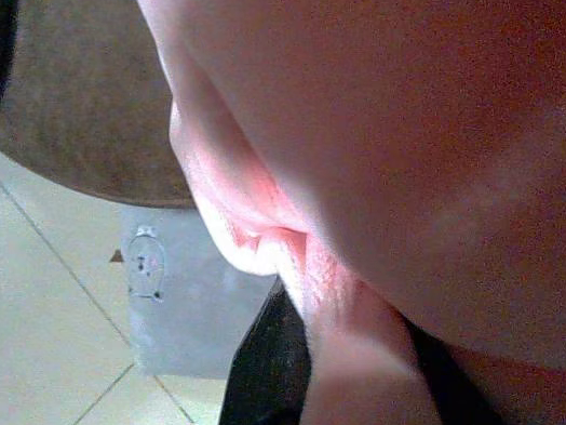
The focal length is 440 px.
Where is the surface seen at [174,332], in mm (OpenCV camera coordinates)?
(-145, 161, 594)

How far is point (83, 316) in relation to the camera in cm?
74.6

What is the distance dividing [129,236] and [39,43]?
0.327 metres

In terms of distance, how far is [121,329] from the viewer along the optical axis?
0.721m

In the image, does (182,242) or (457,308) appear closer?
(457,308)

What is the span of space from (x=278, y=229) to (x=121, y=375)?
742 millimetres

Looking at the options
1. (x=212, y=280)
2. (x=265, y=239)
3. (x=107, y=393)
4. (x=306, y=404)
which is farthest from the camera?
(x=107, y=393)

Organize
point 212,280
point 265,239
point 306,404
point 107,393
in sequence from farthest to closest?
point 107,393 → point 212,280 → point 265,239 → point 306,404

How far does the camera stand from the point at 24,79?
0.317 m

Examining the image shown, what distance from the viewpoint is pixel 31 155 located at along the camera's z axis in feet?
1.117

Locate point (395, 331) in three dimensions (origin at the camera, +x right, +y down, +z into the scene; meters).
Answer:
(0.016, 0.017, 0.062)

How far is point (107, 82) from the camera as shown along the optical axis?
0.967ft

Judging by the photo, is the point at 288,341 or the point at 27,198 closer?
the point at 288,341

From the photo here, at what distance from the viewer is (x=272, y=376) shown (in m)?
0.062

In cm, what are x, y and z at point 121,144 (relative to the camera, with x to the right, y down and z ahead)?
(-11.0, -4.6, 30.6)

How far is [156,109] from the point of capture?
28.5cm

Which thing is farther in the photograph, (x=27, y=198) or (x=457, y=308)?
(x=27, y=198)

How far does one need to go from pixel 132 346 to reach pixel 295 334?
0.725m

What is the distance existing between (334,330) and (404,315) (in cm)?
1.2

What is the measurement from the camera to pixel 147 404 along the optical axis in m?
0.708

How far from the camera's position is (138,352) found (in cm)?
61.9

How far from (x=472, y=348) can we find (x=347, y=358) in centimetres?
1.9

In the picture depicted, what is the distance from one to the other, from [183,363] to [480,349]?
2.009 ft
